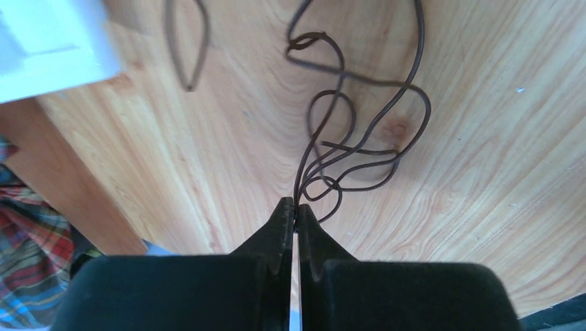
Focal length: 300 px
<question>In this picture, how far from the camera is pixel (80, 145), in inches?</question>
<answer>11.3 inches from the camera.</answer>
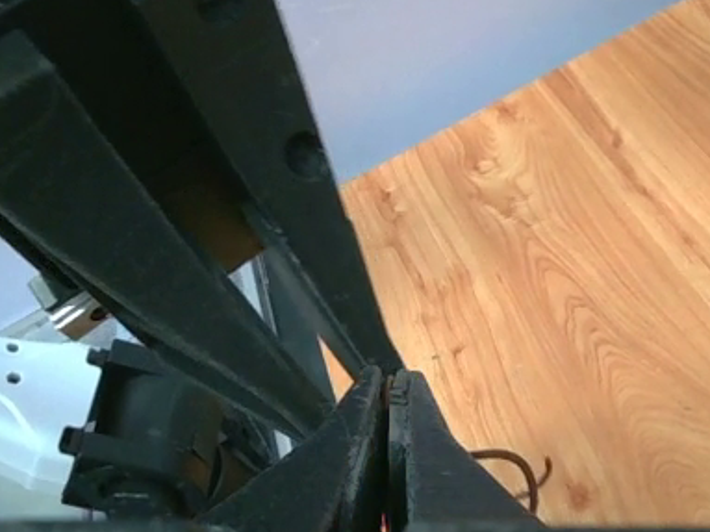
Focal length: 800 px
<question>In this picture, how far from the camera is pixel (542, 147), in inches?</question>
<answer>23.6 inches from the camera.</answer>
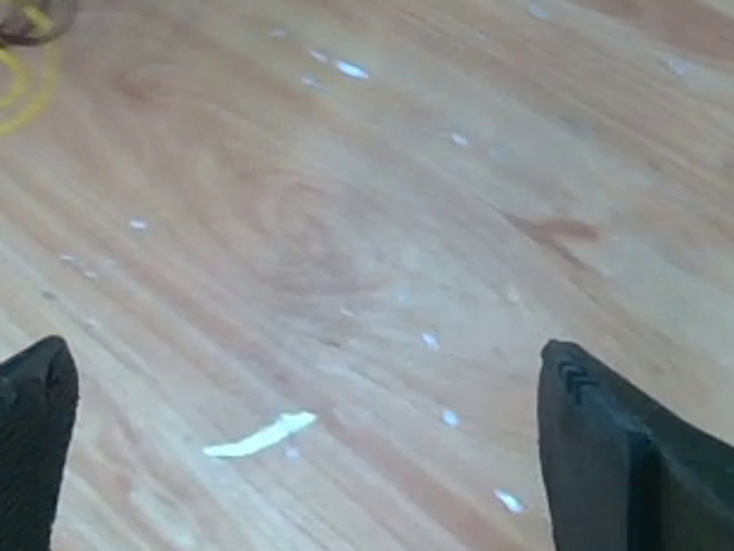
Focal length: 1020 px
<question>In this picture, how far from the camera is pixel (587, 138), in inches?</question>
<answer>10.5 inches from the camera.</answer>
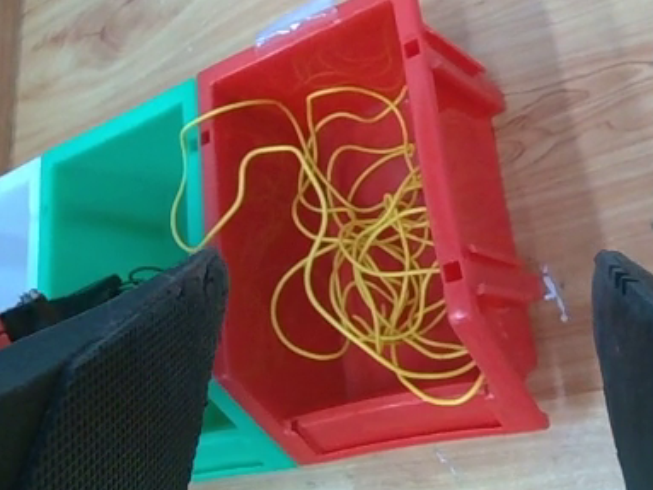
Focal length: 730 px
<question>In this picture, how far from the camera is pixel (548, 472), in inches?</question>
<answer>11.8 inches from the camera.</answer>
